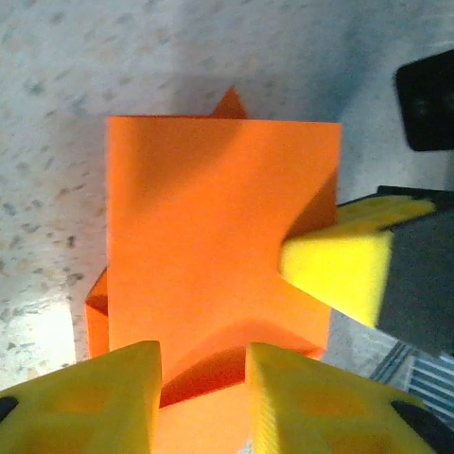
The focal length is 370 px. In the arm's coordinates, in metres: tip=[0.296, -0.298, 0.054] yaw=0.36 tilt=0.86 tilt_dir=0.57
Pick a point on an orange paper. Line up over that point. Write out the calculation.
Orange paper: pixel (209, 193)
Going straight down, the gripper lands at: (138, 324)
Gap right in the image ≈ 0.027 m
Gap up in the image ≈ 0.036 m
Image right, in the arm's axes = (cos(yaw), sin(yaw)) = (cos(0.36), sin(0.36)) = (0.936, 0.352)
Image up, in the arm's axes = (-sin(yaw), cos(yaw)) = (-0.352, 0.936)
Move = gap right × image right + gap up × image up = 0.027 × (0.936, 0.352) + 0.036 × (-0.352, 0.936) = (0.013, 0.043) m
New position = tip + move = (0.296, -0.298) + (0.013, 0.043) = (0.309, -0.255) m
Distance to move = √(0.013² + 0.043²) = 0.045 m
Lined up before the move (within 0.02 m)? 0.045 ≥ 0.02, so no
